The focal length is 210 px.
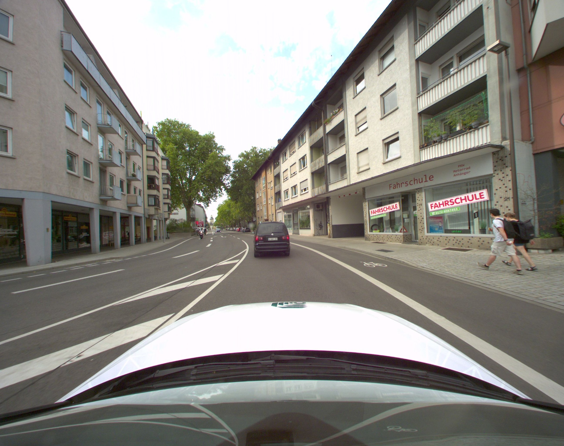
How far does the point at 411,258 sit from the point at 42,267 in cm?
1706

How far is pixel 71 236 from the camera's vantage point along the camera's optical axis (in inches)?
731

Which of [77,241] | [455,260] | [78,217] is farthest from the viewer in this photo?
[78,217]

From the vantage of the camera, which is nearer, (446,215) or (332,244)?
(446,215)

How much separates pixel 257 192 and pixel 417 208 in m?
39.8

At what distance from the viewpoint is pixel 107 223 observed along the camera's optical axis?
2403cm

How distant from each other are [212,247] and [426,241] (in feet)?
49.1

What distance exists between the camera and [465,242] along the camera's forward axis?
9139mm

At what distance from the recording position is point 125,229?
30.9m

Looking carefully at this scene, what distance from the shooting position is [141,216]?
2614 cm

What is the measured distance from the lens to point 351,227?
1983cm

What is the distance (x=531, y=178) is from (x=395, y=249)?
5454 millimetres

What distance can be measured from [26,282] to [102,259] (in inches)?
236

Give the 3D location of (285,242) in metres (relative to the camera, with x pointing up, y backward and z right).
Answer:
(-0.91, -9.52, -0.03)

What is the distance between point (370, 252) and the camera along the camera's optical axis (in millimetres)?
10268

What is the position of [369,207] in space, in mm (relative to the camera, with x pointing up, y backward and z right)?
(952, -14769, 5818)

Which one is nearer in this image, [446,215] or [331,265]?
[331,265]

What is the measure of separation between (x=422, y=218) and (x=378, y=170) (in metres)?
4.27

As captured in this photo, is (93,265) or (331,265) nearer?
(331,265)

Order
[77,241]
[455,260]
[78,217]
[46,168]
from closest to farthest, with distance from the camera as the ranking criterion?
[455,260]
[46,168]
[77,241]
[78,217]

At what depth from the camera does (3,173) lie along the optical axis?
9936 millimetres

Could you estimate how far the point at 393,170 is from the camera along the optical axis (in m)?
12.6

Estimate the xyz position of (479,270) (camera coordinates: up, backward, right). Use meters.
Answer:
(-1.37, -5.99, 5.49)
